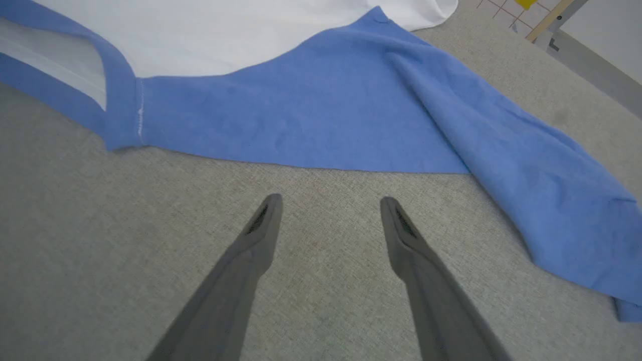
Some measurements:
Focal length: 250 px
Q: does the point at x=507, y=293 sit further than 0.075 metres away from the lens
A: yes
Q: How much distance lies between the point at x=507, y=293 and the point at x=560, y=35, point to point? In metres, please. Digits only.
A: 0.961
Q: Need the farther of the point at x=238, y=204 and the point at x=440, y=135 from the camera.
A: point at x=440, y=135
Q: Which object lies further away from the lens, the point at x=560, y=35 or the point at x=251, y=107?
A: point at x=560, y=35
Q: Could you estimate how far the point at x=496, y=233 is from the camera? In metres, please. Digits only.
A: 0.161
